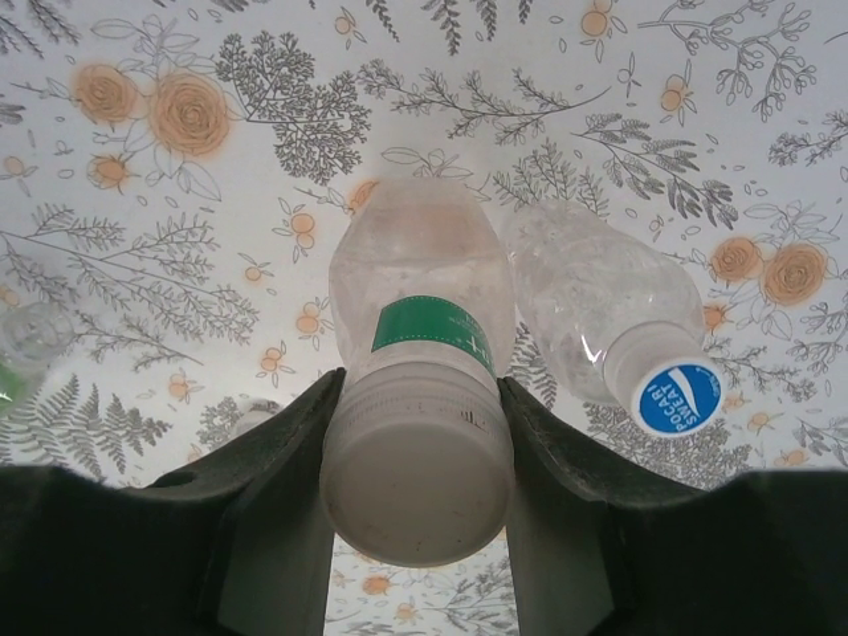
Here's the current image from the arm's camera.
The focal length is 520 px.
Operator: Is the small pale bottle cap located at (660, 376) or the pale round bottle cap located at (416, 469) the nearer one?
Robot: That's the pale round bottle cap.
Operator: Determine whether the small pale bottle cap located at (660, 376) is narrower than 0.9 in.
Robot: nope
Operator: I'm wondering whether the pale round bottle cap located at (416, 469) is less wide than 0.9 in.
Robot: nope
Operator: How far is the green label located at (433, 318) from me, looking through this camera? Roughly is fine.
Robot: The camera is 6 in from the green label located at (433, 318).
